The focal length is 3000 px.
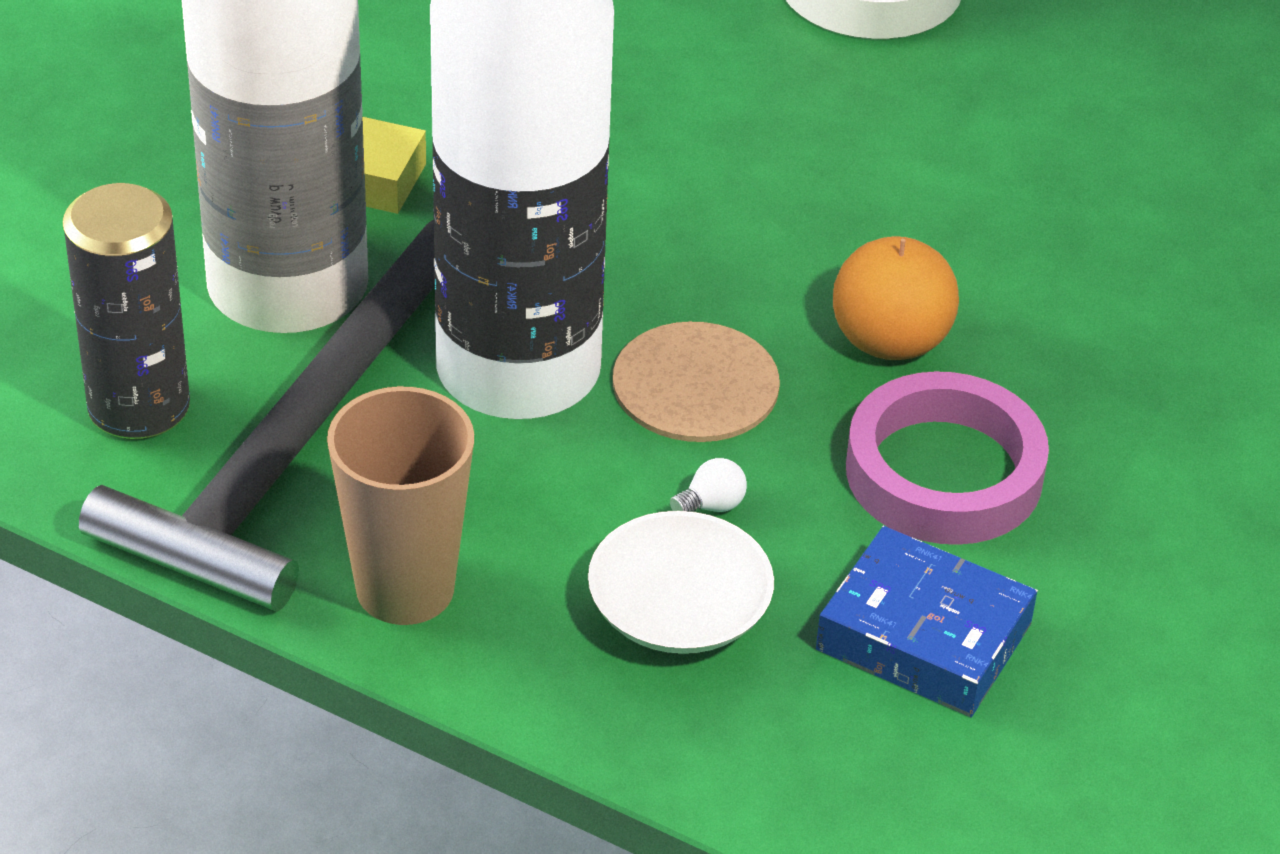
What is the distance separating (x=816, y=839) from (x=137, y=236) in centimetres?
43.8

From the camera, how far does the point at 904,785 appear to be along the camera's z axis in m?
1.403

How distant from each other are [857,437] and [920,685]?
15.5 centimetres

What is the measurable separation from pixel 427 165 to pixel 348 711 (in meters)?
0.391

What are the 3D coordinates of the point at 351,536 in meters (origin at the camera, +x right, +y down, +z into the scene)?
(-0.138, 0.052, 1.429)

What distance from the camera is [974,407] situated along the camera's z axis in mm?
1566

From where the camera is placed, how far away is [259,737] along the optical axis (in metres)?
2.371

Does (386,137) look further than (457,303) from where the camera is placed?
Yes

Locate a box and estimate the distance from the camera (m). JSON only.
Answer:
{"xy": [926, 620], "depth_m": 1.442}

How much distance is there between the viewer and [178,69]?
1.769 meters

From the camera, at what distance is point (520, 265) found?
4.902 feet

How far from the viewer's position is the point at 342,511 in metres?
1.423

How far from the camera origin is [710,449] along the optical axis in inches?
61.33

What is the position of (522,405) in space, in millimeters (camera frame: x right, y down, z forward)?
(-61, -11, 1562)

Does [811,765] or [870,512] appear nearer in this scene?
[811,765]

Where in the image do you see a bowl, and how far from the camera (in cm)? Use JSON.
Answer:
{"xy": [680, 581], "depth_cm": 148.5}

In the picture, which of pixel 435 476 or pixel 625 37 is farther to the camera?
pixel 625 37

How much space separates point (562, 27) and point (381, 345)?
0.250 metres

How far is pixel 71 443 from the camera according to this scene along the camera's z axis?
1544mm
